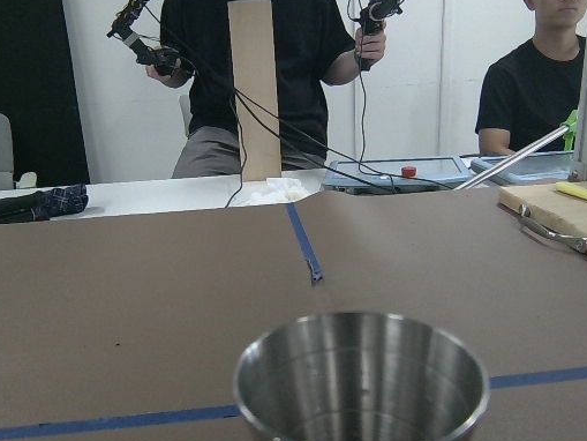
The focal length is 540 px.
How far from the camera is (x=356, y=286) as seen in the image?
0.421m

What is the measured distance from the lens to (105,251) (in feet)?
1.748

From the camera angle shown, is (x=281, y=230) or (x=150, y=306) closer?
(x=150, y=306)

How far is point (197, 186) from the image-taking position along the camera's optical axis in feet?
4.078

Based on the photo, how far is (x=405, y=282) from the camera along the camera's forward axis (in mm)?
426

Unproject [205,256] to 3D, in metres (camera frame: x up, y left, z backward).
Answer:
(-0.034, 0.082, -0.503)

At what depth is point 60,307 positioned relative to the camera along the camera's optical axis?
41.2 centimetres

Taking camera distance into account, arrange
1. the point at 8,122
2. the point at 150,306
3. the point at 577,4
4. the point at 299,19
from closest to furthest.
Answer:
the point at 150,306
the point at 299,19
the point at 577,4
the point at 8,122

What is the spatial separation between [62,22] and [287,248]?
6.909 feet

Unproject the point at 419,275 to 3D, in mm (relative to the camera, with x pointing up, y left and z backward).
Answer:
(-45, -102, -437)

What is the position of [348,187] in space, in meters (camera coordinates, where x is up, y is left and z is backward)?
(0.066, -0.111, -1.082)

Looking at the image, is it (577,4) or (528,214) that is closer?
(528,214)

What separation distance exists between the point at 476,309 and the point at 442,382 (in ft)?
0.922

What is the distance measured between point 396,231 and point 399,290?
14.2 cm

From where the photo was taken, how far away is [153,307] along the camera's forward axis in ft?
1.323

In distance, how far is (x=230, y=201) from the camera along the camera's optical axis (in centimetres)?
106.8

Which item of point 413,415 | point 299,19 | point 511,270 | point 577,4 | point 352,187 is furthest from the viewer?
point 577,4

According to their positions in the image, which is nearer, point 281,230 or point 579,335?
point 579,335

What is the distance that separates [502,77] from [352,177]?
0.909 metres

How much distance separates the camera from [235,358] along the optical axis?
32.9cm

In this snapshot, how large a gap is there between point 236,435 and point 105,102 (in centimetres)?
237.7

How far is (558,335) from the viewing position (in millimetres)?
336

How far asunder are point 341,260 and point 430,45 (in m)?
2.290
